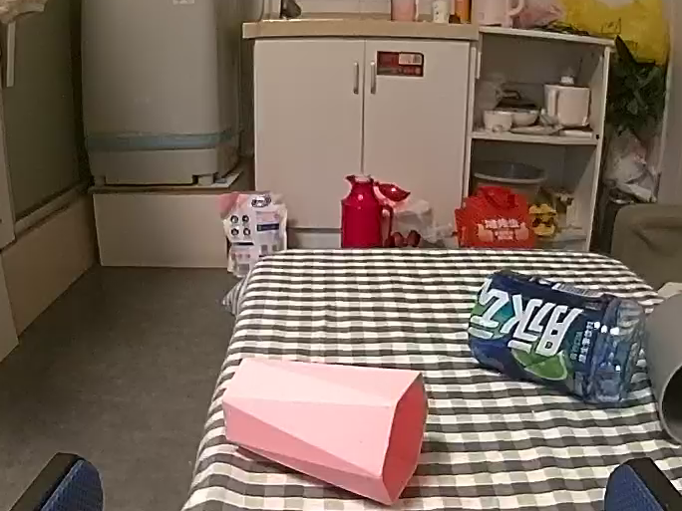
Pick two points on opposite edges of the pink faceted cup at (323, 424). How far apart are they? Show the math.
Physical span: about 6.0 cm
Edge pixels: (318, 480), (329, 364)
Apparent span = sqrt((329 - 318)^2 + (480 - 364)^2) = 117 px
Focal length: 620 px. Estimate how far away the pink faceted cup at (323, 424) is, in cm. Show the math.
Distance = focal length * physical span / apparent span = 620 * 6.0 / 117 = 31.8 cm
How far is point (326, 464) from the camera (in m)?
0.29
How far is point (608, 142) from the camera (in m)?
2.14
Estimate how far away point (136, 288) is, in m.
1.88
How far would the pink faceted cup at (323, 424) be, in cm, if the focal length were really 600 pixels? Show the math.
Distance = focal length * physical span / apparent span = 600 * 6.0 / 117 = 30.8 cm
